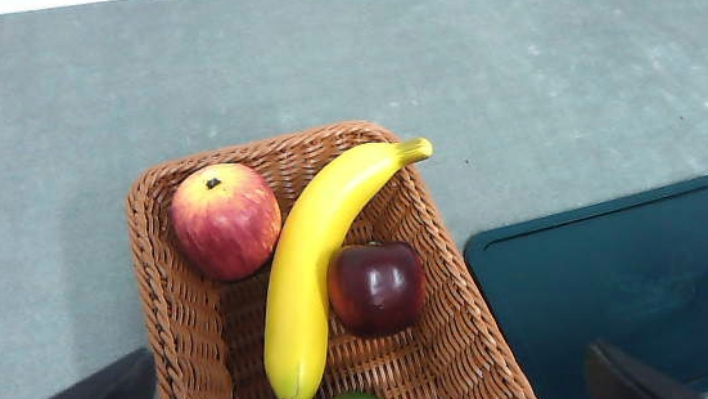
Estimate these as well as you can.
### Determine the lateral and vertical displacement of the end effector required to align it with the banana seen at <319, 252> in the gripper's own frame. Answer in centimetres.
To line the gripper up with the banana seen at <319, 252> in its own frame, it should move 3.7 centimetres to the left and 8.4 centimetres down.

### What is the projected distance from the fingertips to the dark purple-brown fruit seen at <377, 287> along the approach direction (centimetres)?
About 21.7 centimetres.

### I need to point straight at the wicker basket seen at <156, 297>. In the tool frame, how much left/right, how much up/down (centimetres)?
The in-plane displacement from the gripper axis to the wicker basket seen at <156, 297> amounts to 13.2 centimetres to the left and 9.6 centimetres down.

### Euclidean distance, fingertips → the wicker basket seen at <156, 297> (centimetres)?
26.5 centimetres, roughly.

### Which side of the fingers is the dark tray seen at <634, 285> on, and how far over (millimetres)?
200 millimetres to the right, more or less.

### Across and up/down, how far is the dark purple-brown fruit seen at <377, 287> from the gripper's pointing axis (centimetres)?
Shift 0.1 centimetres to the right and 9.4 centimetres down.

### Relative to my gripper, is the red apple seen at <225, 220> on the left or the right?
Going by the photo, left.

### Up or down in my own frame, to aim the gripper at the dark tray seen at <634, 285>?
In the gripper's own frame, pointing straight at the dark tray seen at <634, 285> requires the gripper to move down.

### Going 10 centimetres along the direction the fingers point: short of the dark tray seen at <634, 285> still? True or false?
true

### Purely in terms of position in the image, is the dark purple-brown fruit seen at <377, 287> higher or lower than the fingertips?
In the image, the dark purple-brown fruit seen at <377, 287> appears higher than the fingertips.

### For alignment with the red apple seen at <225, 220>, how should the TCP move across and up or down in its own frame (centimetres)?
Aligning the claw with the red apple seen at <225, 220> in the gripper's own frame takes 9.4 centimetres to the left and 5.8 centimetres down.

